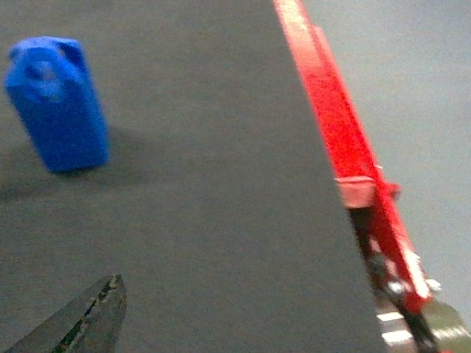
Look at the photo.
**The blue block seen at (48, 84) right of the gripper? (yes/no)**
No.

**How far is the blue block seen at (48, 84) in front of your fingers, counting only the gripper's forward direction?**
About 19.9 cm, forward only.

